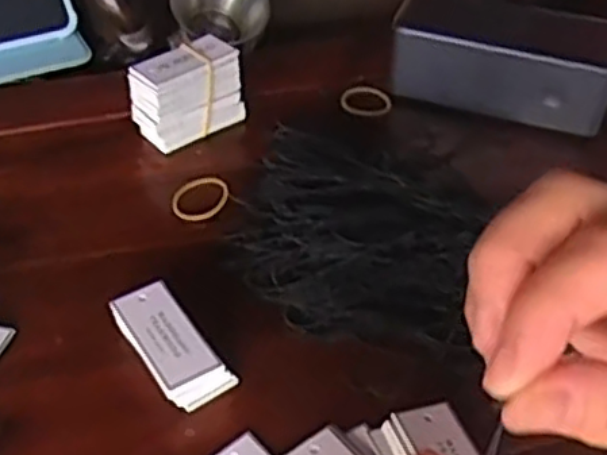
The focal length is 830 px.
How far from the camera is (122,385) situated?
0.363m

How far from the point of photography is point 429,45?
19.63 inches

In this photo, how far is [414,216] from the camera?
16.11 inches

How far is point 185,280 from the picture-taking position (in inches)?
15.96

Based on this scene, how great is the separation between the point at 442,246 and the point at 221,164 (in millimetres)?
151

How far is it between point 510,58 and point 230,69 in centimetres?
16.2

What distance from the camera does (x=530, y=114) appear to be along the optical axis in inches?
19.91

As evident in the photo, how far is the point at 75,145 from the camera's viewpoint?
1.636 ft

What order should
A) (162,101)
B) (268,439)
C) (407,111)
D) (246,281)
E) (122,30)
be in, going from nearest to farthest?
(268,439) → (246,281) → (162,101) → (407,111) → (122,30)

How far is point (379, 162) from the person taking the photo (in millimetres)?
433

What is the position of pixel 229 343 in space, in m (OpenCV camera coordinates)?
(-0.034, 0.054, 0.379)

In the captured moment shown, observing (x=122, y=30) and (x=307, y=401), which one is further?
(x=122, y=30)

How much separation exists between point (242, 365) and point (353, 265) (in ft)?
0.233

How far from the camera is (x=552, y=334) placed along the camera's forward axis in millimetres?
196

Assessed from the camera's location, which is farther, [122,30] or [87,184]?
[122,30]

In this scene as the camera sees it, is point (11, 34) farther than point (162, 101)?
Yes

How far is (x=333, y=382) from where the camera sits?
1.191 feet

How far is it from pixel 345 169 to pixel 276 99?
0.120 metres

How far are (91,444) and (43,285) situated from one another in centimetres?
9.9

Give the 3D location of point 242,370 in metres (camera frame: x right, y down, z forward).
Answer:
(-0.027, 0.064, 0.368)

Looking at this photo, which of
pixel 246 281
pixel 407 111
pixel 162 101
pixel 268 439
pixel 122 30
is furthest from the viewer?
pixel 122 30

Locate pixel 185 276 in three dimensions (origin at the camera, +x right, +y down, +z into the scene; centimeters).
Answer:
(-5.8, 2.4, 40.8)

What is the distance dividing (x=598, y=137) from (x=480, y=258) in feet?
1.027
